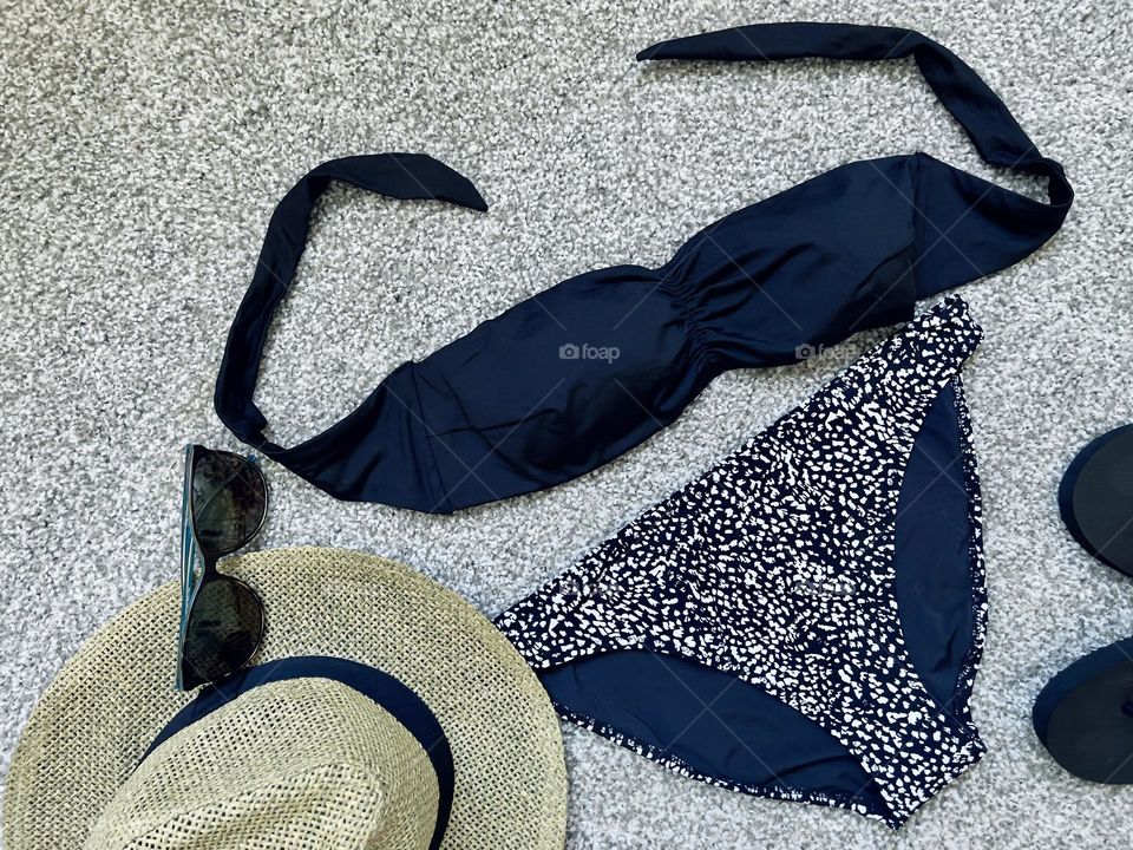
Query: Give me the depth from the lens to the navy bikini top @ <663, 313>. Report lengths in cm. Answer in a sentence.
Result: In this image, the depth of the navy bikini top @ <663, 313> is roughly 70.7 centimetres.
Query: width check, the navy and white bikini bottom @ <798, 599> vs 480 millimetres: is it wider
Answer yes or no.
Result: no
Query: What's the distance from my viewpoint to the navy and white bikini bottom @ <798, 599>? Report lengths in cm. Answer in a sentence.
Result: From the lens, the navy and white bikini bottom @ <798, 599> is about 71.3 centimetres away.
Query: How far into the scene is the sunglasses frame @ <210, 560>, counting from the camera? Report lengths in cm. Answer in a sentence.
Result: The camera is separated from the sunglasses frame @ <210, 560> by 68.8 centimetres.
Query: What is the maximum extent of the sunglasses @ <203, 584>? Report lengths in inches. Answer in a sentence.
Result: The longest side of the sunglasses @ <203, 584> is approximately 5.2 inches.
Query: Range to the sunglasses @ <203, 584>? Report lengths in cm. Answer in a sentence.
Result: The camera sees the sunglasses @ <203, 584> at a depth of 67.4 centimetres.
